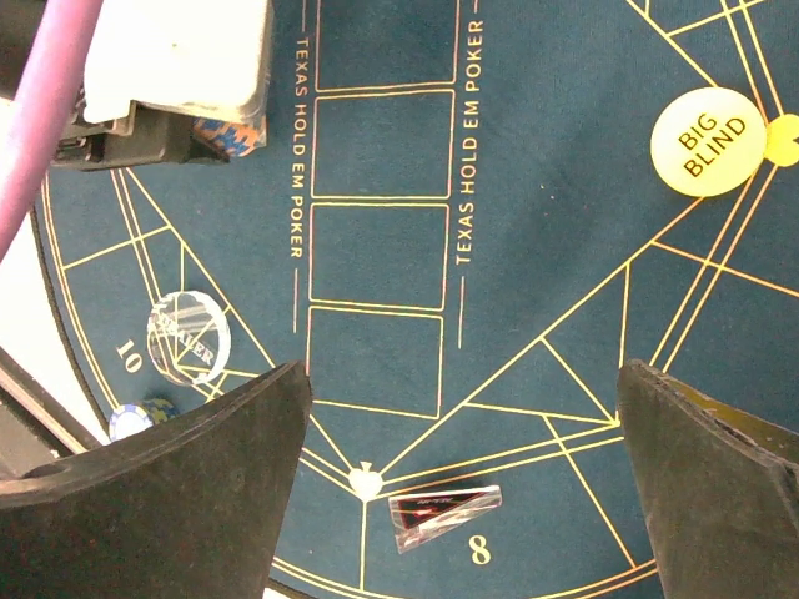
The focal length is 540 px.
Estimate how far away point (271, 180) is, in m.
0.337
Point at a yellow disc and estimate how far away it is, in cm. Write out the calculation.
Position in the image: (710, 130)
Edges: (670, 104), (745, 179)
Span in pixels = √((745 - 670)² + (179 - 104)²) = 106 px
True span ≈ 5.0 cm
Distance from the camera = focal length · true span / span in pixels = 540 · 5.0 / 106 = 25.5 cm
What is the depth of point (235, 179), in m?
0.346
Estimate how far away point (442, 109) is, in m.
0.299
